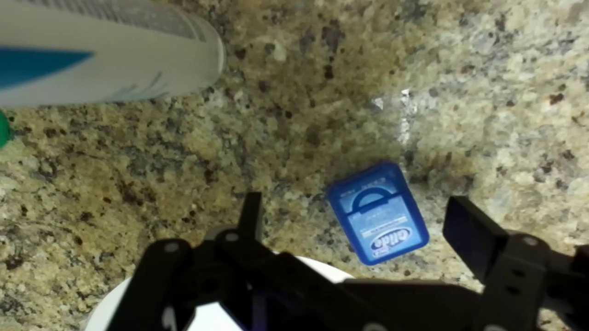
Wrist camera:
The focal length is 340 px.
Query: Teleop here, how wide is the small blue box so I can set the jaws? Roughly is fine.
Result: Something like 4cm.
